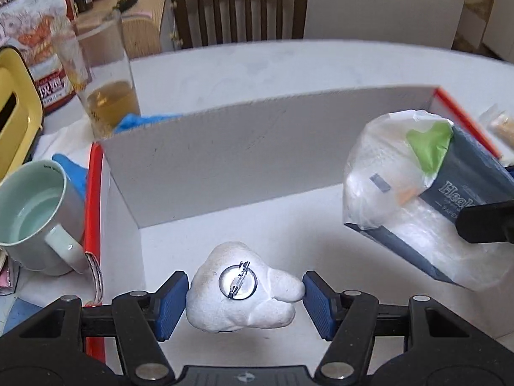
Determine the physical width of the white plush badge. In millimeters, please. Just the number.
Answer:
49
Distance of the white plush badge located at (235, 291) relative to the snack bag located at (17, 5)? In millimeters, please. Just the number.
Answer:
461
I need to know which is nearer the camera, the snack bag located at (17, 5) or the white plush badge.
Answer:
white plush badge
